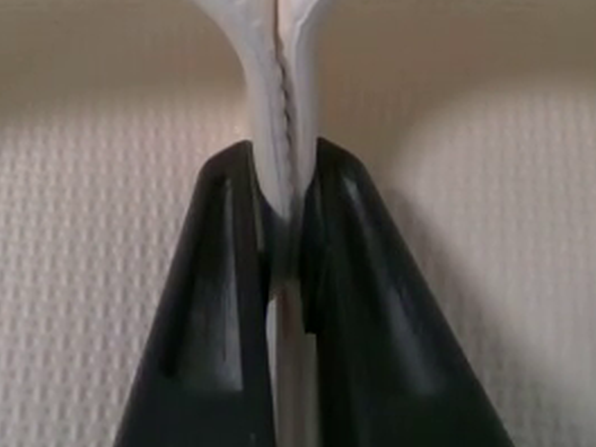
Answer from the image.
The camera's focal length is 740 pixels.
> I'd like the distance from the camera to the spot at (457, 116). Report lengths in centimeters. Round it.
21 cm, roughly.
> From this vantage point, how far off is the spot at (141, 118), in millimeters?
Depth: 214 mm.
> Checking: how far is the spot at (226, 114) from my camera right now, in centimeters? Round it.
I'd estimate 21 cm.
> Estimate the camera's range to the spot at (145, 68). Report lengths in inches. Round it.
8 in or so.
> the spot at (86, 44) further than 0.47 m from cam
no
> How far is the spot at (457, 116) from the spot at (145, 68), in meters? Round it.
That's roughly 0.09 m.
